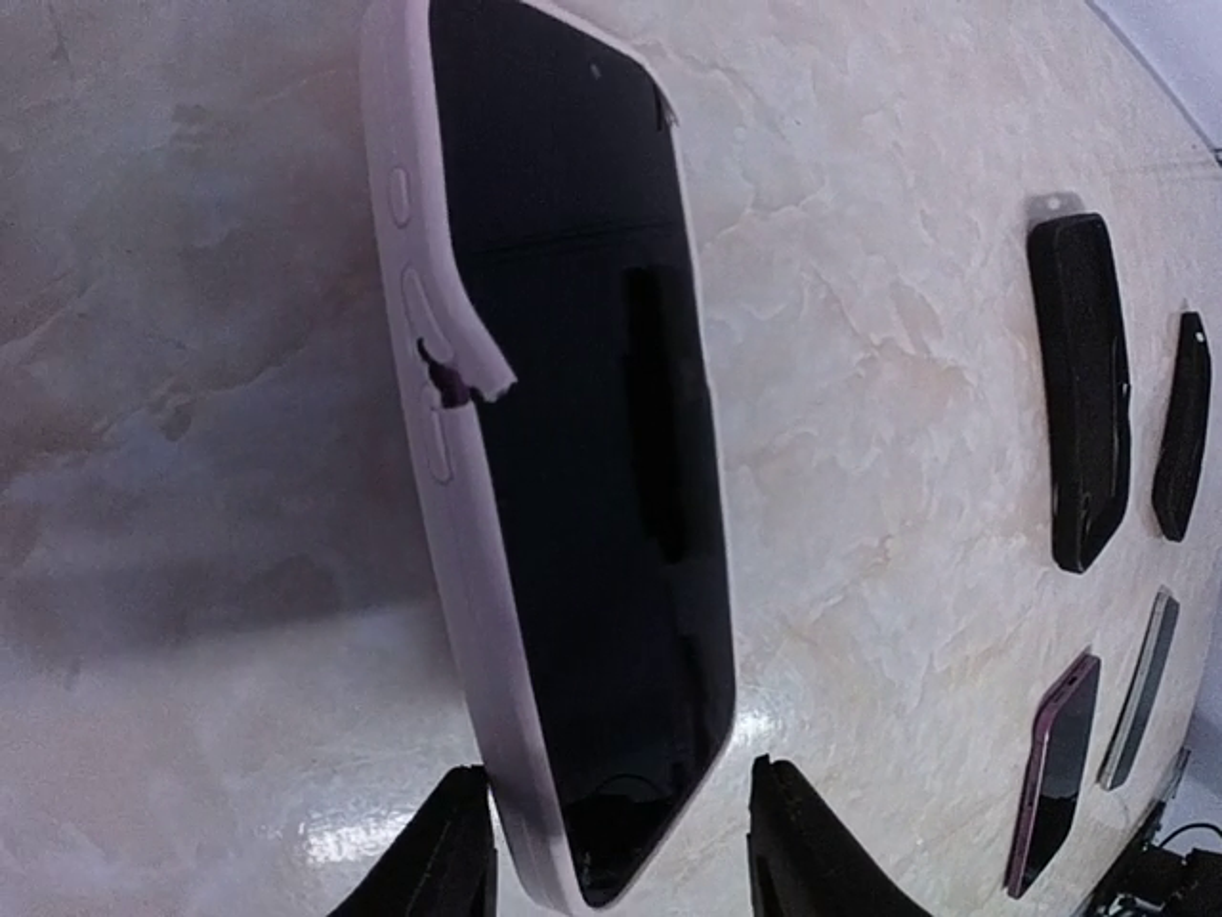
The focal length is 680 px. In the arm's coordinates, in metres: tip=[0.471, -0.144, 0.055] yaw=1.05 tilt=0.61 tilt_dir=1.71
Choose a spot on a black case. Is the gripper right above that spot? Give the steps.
Black case: pixel (1075, 285)
Where the gripper would land: (617, 789)
Error right in the picture: about 0.237 m
Error up in the picture: about 0.104 m
Picture right, in the arm's axes = (cos(yaw), sin(yaw)) = (cos(1.05), sin(1.05)) = (0.498, 0.867)
Picture up, in the arm's axes = (-sin(yaw), cos(yaw)) = (-0.867, 0.498)
Move = error right * picture right + error up * picture up = 0.237 * (0.498, 0.867) + 0.104 * (-0.867, 0.498) = (0.028, 0.257) m
New position = tip + move = (0.471, -0.144) + (0.028, 0.257) = (0.499, 0.113) m
Length of the move = sqrt(0.028^2 + 0.257^2) = 0.259 m
Lined up (within 0.02 m)? 0.259 >= 0.02, so no
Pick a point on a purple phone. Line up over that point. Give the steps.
Purple phone: pixel (1066, 711)
Where the gripper would land: (617, 789)
Error right in the picture: about 0.275 m
Error up in the picture: about -0.098 m, ignoring height (the point only appears above the landing spot because of the viewpoint)
Picture right, in the arm's axes = (cos(yaw), sin(yaw)) = (cos(1.05), sin(1.05)) = (0.498, 0.867)
Picture up, in the arm's axes = (-sin(yaw), cos(yaw)) = (-0.867, 0.498)
Move = error right * picture right + error up * picture up = 0.275 * (0.498, 0.867) + (-0.098) * (-0.867, 0.498) = (0.222, 0.190) m
New position = tip + move = (0.471, -0.144) + (0.222, 0.190) = (0.693, 0.046) m
Length of the move = sqrt(0.222^2 + 0.190^2) = 0.292 m
Lined up already (within 0.02 m)? 0.292 >= 0.02, so no
